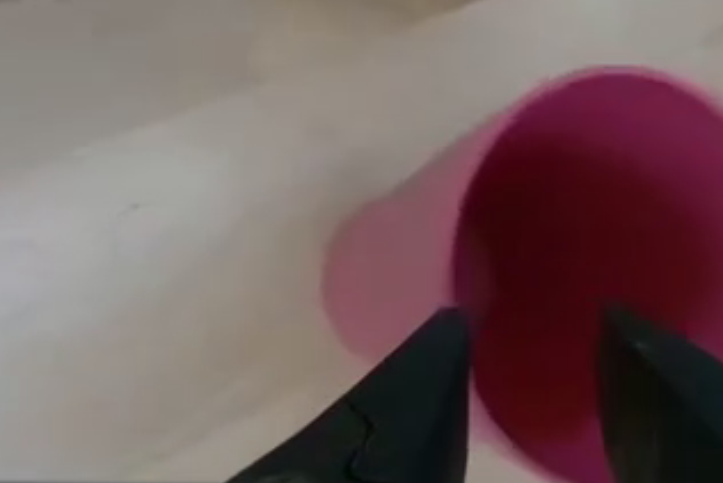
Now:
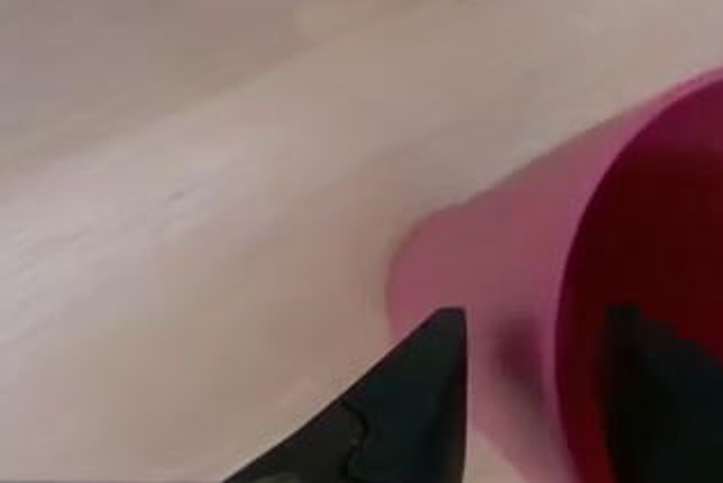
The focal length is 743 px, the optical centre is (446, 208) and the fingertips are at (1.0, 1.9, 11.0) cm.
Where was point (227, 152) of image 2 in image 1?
[179, 168]
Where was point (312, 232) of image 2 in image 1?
[254, 240]
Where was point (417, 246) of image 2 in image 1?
[348, 253]
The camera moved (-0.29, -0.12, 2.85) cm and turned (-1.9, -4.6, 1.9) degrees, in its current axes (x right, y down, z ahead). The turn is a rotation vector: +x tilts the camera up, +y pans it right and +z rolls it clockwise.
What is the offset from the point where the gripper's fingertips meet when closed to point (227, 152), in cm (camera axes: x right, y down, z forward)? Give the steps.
In image 1: (179, 168)
Lens distortion: small, but the parallax is too slight for a reliable depth
Estimated depth: about 20.9 cm
Right of the camera = (x - centre x) * depth / focal length = (227 - 446) * 20.9 / 743 = -6.2 cm
Down from the camera = (y - centre y) * depth / focal length = (152 - 208) * 20.9 / 743 = -1.6 cm
Offset = (right, down, depth) - fingertips = (-6.2, -1.6, 20.9) - (1.0, 1.9, 11.0) = (-7.2, -3.5, 9.9) cm
Would the fingertips close on that exact spot? no
